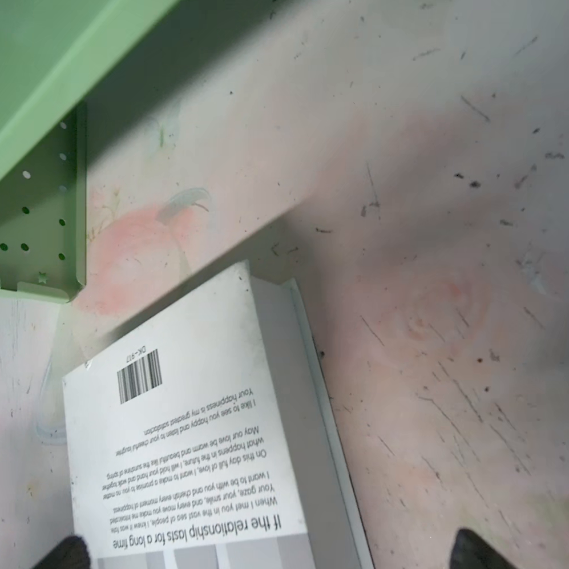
Sideways, where's the book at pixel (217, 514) compared to the fingertips? -> left by 0.018 meters
How far is the book from me, looking through this camera? -> 0.163 meters
